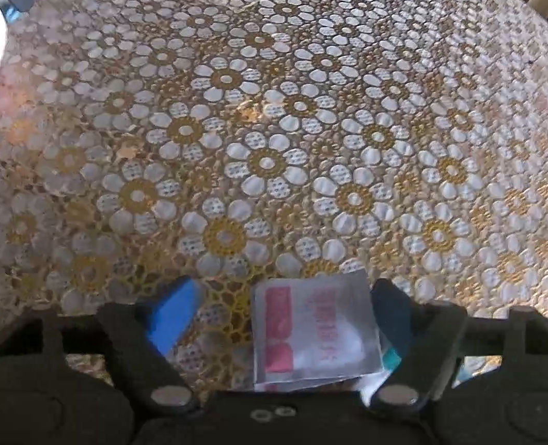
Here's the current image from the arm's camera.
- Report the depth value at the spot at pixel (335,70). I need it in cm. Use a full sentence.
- By my estimate, the spot at pixel (335,70) is 22.2 centimeters from the camera.
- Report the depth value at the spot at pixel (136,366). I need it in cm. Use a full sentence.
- By my estimate, the spot at pixel (136,366) is 6.8 centimeters from the camera.
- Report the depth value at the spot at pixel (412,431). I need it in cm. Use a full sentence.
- By my estimate, the spot at pixel (412,431) is 5.1 centimeters from the camera.
